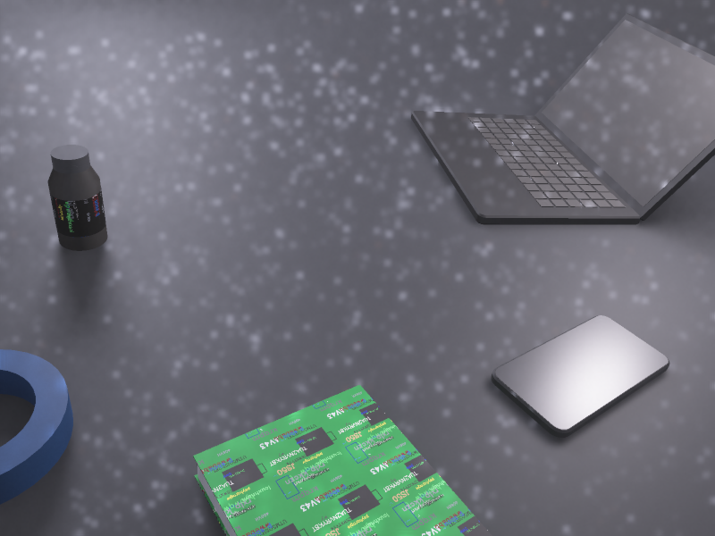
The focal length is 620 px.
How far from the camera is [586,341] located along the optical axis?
21.00 inches

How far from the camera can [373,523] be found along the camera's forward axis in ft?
1.169

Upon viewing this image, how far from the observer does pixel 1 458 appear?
1.175ft

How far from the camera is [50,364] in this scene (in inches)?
16.56

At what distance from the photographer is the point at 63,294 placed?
517 mm

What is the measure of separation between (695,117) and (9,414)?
753 millimetres

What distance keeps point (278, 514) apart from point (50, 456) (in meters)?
0.147

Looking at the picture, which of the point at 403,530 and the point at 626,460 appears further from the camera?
the point at 626,460

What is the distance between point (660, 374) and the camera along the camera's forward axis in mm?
519

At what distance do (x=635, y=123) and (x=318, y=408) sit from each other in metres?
0.605

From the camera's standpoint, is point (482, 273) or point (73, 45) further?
point (73, 45)

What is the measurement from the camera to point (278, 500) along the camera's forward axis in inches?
14.21

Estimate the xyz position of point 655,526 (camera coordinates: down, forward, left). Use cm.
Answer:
(16.7, 40.1, -19.2)

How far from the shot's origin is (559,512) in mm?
401

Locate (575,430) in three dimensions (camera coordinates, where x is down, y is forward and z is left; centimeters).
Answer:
(11.9, 45.5, -15.9)

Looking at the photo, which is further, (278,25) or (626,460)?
(278,25)

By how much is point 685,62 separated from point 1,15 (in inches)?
43.73
